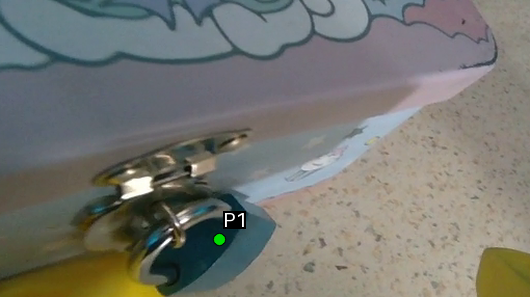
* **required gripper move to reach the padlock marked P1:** 0.02m to the left, 0.01m up and 0.00m back
